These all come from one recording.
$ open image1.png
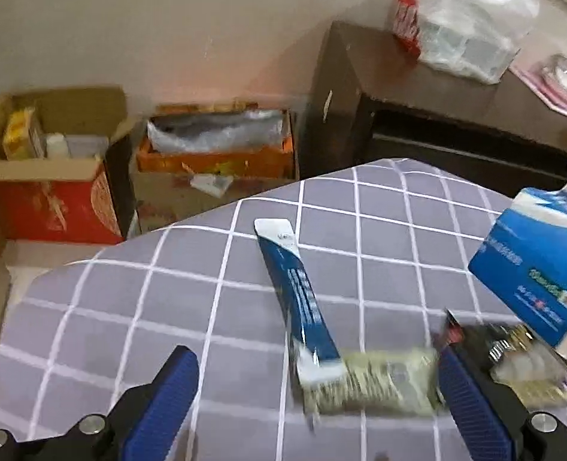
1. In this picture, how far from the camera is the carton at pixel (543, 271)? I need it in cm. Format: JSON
{"answer_cm": 11.5}
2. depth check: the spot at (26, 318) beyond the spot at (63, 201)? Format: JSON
{"answer": false}
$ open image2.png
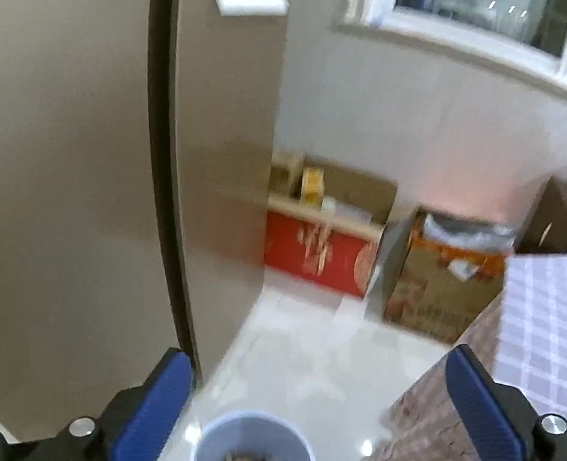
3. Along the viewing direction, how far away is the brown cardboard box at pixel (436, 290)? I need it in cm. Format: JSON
{"answer_cm": 112.1}
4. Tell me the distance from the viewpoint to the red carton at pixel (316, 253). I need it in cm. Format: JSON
{"answer_cm": 132.1}
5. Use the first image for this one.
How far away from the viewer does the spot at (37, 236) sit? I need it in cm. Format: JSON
{"answer_cm": 95.9}
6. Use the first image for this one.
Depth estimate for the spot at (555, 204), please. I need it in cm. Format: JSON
{"answer_cm": 12.7}
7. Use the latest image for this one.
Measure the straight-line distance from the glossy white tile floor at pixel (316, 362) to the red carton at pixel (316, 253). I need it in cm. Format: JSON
{"answer_cm": 39.1}
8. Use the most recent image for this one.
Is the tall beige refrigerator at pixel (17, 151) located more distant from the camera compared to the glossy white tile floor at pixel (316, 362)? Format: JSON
{"answer": false}
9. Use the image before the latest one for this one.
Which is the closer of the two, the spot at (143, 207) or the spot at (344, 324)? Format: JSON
{"answer": "spot at (344, 324)"}
